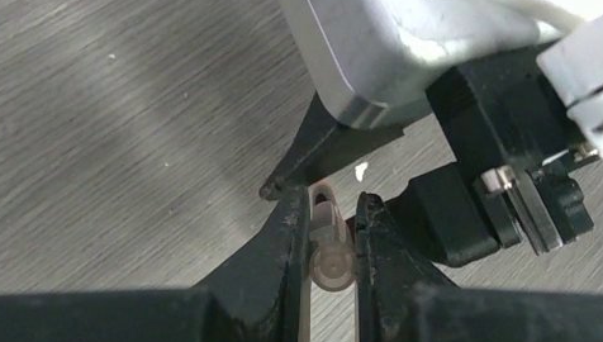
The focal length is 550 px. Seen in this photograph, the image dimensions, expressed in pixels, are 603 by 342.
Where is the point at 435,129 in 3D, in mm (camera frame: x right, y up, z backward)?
(75, 23, -302)

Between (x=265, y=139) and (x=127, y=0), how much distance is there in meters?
0.088

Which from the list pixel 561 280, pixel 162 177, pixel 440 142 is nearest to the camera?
pixel 162 177

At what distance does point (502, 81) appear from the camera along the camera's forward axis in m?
0.128

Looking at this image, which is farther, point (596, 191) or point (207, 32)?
point (596, 191)

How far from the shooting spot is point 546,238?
122 mm

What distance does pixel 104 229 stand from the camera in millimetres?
242

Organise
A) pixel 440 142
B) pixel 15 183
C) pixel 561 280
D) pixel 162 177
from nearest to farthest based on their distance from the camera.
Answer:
pixel 15 183, pixel 162 177, pixel 440 142, pixel 561 280

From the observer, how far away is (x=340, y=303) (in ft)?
0.922

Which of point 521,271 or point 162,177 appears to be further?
point 521,271

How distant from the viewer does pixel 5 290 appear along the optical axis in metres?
0.230

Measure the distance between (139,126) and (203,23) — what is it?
0.056 m

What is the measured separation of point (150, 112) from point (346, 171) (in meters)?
0.100

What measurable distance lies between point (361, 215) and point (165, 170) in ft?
0.484

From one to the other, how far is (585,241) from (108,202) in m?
0.285

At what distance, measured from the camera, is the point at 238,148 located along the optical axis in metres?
0.263

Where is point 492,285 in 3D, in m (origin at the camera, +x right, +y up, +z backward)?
(0.111, -0.066, -0.315)

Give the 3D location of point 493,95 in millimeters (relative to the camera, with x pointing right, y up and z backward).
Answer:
(46, 18, -127)

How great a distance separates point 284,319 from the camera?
78 mm

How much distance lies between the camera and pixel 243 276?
89mm

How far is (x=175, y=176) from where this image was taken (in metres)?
0.252

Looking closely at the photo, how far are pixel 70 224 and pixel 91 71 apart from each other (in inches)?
2.59

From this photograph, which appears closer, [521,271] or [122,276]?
[122,276]
